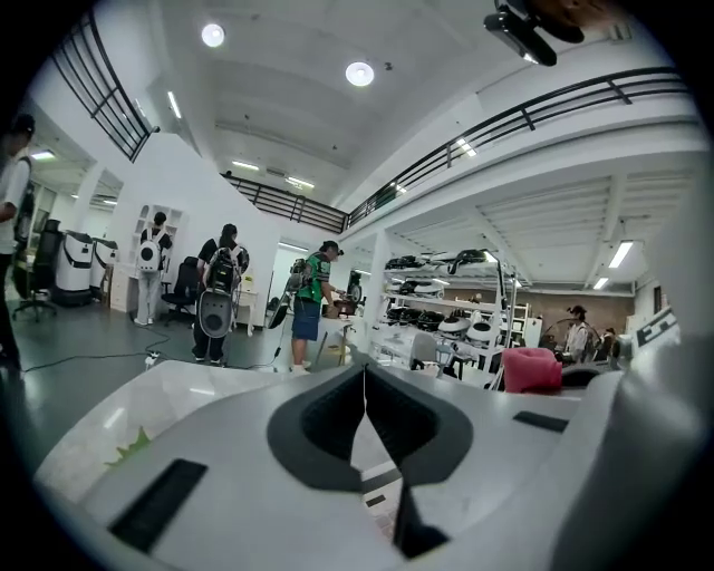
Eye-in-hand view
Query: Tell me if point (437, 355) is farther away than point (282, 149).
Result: no
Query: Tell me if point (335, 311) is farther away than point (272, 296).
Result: no
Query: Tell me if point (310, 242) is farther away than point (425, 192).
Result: yes
